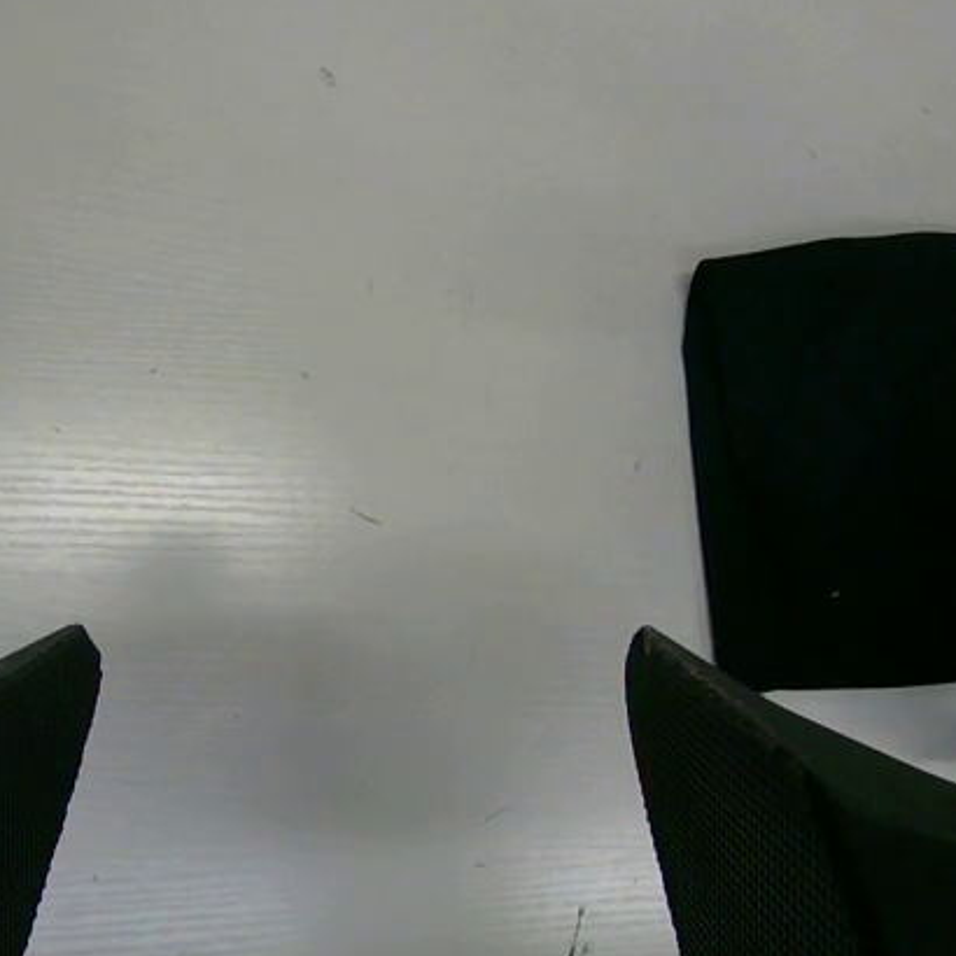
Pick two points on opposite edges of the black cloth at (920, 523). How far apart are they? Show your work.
True span ≈ 19.7 cm
Edge pixels: (907, 237), (928, 682)
Span in the image = √((928 - 907)² + (682 - 237)²) = 445 px
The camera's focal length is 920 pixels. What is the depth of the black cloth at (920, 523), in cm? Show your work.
Depth = focal length × true span / span in the image = 920 × 19.7 / 445 = 40.7 cm
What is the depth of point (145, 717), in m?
0.329
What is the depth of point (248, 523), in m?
0.339
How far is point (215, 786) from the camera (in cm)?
33.5
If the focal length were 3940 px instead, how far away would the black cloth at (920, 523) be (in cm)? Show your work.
Depth = focal length × true span / span in the image = 3940 × 19.7 / 445 = 174.4 cm
